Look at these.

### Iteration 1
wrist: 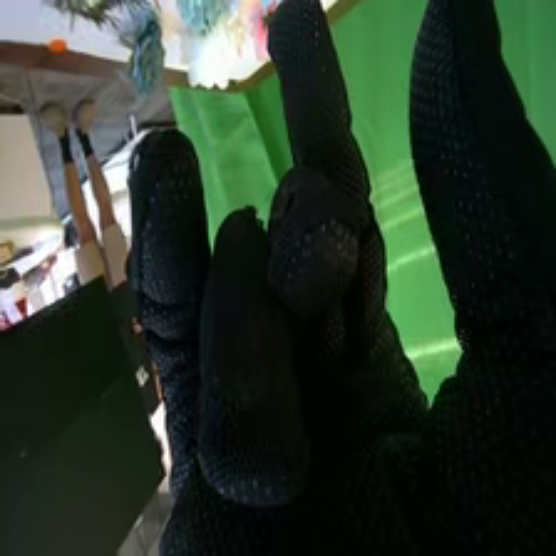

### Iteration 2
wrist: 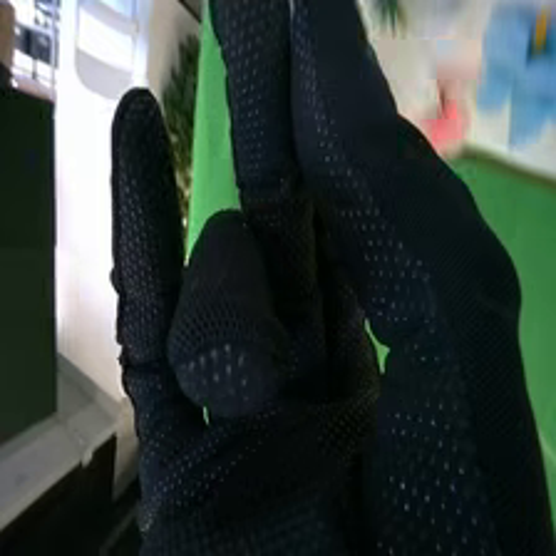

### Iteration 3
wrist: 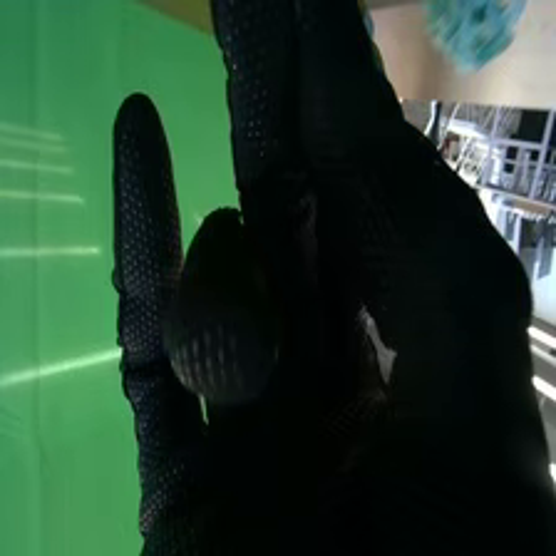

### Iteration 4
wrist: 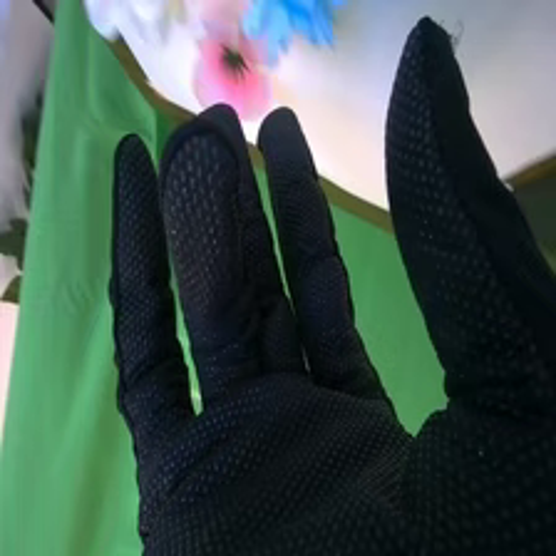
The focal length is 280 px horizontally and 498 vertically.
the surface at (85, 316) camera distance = 0.691 m
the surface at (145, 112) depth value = 0.668 m
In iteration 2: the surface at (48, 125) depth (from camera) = 0.503 m
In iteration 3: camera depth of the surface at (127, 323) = 0.104 m
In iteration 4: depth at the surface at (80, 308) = 0.691 m
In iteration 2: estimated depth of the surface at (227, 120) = 0.799 m
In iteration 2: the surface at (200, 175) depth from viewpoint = 0.864 m
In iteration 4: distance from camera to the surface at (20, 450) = 0.720 m
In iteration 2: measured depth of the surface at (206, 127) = 0.833 m
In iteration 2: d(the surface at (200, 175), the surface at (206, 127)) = 0.085 m
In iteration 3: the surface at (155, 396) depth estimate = 0.105 m
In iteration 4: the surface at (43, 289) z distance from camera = 0.703 m
